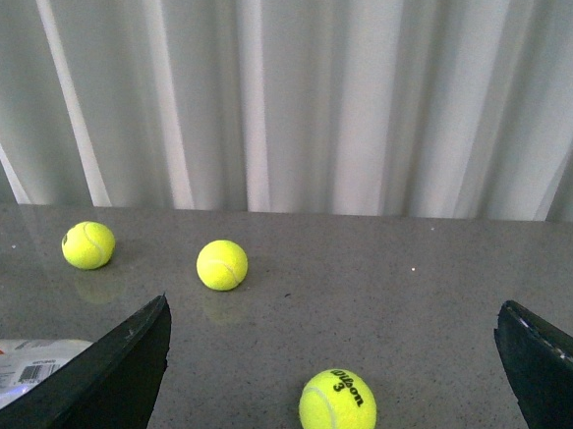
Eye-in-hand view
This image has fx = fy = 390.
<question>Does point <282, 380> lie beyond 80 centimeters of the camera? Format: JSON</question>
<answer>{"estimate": false}</answer>
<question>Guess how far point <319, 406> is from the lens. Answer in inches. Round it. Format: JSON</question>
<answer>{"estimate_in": 13}</answer>
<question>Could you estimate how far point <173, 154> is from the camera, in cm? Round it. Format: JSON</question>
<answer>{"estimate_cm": 69}</answer>
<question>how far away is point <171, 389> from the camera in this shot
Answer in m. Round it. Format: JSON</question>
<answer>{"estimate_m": 0.40}</answer>
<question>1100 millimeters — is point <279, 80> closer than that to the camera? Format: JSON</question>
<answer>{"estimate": true}</answer>
